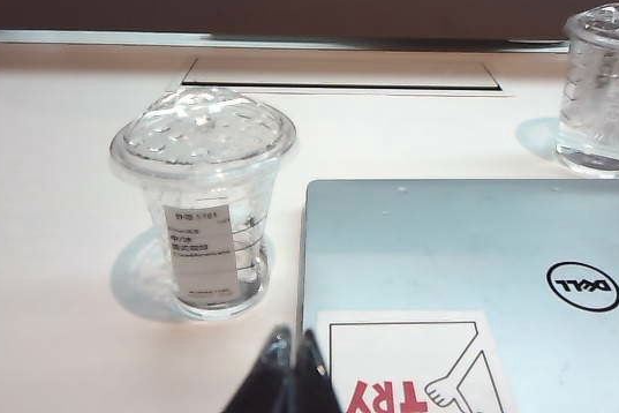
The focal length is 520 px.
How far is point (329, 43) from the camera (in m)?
0.727
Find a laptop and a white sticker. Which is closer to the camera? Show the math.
Laptop: pixel (583, 271), depth ~ 31.9 cm
White sticker: pixel (199, 233), depth ~ 26.4 cm
Depths: 26.4 < 31.9
Closer to the camera: white sticker
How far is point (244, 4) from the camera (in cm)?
69.5
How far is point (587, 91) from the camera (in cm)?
42.7
